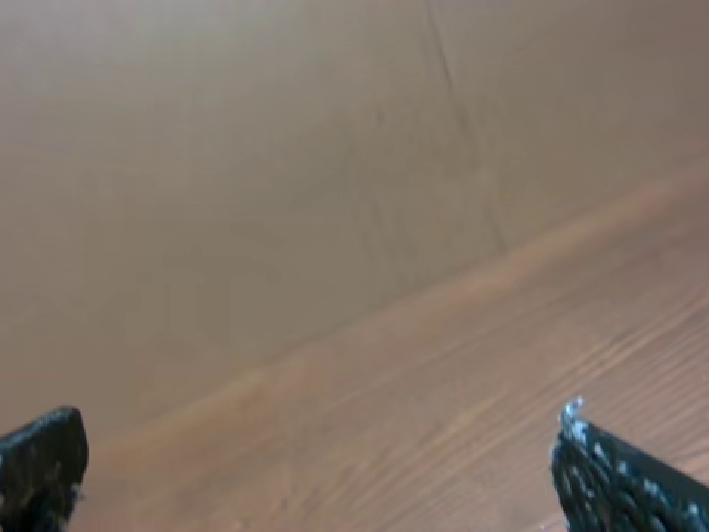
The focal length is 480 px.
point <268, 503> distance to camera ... 42.0 cm
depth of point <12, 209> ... 53.2 cm
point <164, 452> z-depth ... 56.7 cm
